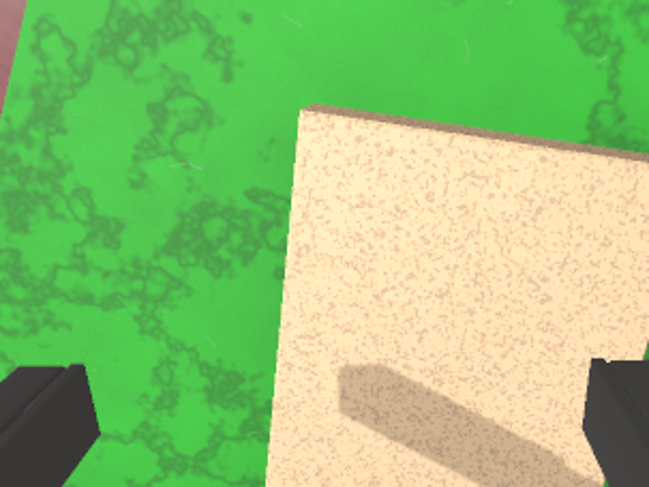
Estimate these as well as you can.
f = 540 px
camera to the box at <448, 367> distance pls
Reply in plain English.
It's about 13.5 cm away.

From the camera, how far is point <468, 80>? Reply in plain English.
Close to 13.1 cm.

How far from the camera would you say point <433, 406> is? Reply in plain English.
13.9 cm.

With point <459, 282> as zero, what's the depth of point <328, 460>? Reply in plain English.
My estimate is 2.2 cm.

Can you tell how far point <378, 140> is from the camera? Reply in plain English.
I'd say 11.9 cm.

What depth would a depth sensor at the camera report for point <300, 440>? Reply in plain English.
It's 14.8 cm away.

What distance separates point <459, 282> from the box at <448, 367>? Reply in plain English.
Roughly 2.4 cm in a straight line.

i need the depth for point <564, 443>
Reply in plain English.
Roughly 13.7 cm from the viewpoint.

